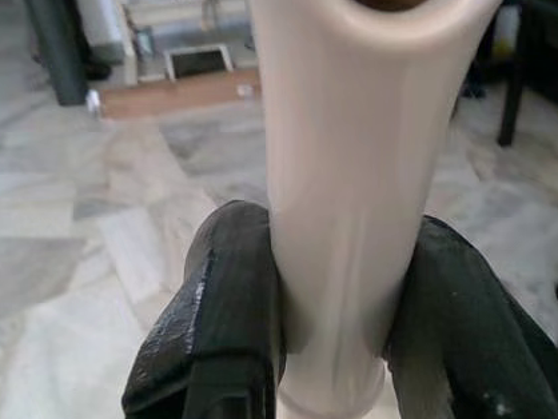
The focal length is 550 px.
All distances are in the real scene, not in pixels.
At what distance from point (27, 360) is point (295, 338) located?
1.120m

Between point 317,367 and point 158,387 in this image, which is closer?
point 158,387

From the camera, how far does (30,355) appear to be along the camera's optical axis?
3.517 feet

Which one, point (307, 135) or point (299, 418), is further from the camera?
point (299, 418)

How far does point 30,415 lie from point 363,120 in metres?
1.077

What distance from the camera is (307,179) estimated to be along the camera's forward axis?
0.216 ft

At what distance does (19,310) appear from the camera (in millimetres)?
1168

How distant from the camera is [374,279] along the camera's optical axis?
75mm

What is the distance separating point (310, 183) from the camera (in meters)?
0.066

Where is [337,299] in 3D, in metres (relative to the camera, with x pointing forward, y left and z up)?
(0.077, -0.008, -0.013)

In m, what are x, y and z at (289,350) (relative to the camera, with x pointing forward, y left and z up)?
(0.090, -0.002, -0.023)

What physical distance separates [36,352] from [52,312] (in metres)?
0.102

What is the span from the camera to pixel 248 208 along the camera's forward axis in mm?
94

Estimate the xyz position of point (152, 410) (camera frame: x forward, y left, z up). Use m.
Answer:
(0.062, 0.014, -0.022)

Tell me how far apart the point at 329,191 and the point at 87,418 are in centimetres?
101.9

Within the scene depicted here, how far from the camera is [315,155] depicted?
0.063 m

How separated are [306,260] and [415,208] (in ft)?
0.053

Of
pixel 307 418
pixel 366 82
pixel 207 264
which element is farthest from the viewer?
pixel 307 418

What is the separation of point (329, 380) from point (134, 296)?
1.139 metres

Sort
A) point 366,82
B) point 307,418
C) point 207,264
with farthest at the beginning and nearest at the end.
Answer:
point 307,418, point 207,264, point 366,82

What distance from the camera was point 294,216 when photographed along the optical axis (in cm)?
7.1

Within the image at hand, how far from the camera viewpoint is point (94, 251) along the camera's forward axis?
1303mm

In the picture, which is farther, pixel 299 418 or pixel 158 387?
pixel 299 418
